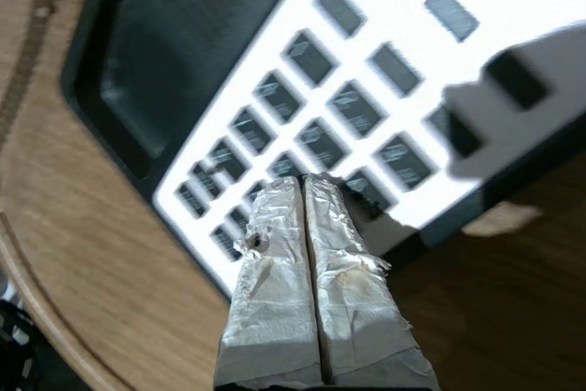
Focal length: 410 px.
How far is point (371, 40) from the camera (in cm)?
10.0
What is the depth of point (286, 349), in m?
0.075
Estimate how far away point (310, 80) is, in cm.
11.2
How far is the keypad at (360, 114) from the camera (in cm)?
10.9
